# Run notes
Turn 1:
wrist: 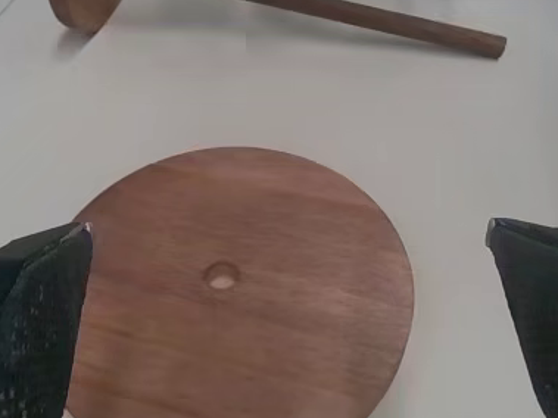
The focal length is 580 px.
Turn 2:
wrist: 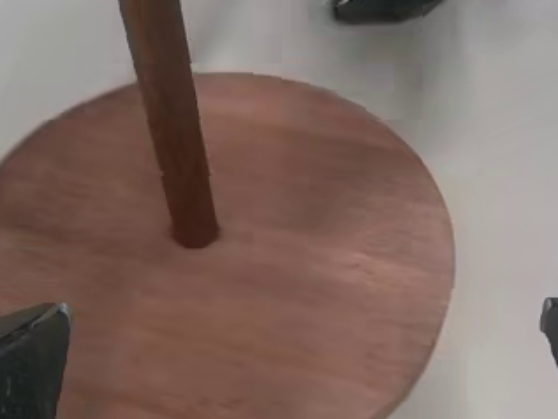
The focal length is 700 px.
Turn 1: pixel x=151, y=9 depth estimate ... 392 mm
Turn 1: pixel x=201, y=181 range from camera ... 260 mm
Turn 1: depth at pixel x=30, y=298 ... 71 mm
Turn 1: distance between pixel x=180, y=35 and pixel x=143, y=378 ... 238 mm
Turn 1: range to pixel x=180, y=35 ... 367 mm
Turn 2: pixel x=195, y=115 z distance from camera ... 161 mm
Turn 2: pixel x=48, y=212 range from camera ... 213 mm
